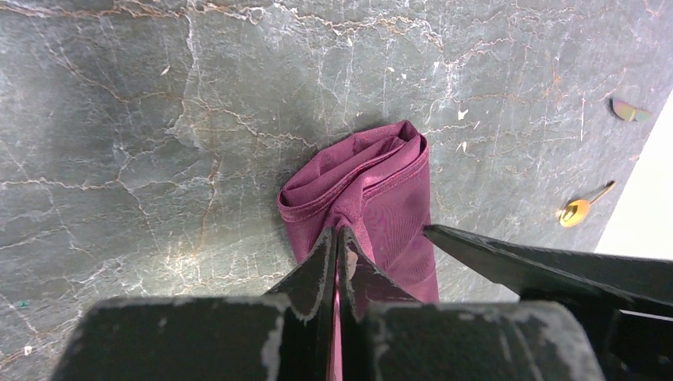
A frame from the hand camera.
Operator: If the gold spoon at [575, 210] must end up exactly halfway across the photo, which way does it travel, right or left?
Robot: Left
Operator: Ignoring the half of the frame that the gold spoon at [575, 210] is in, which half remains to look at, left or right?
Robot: Left
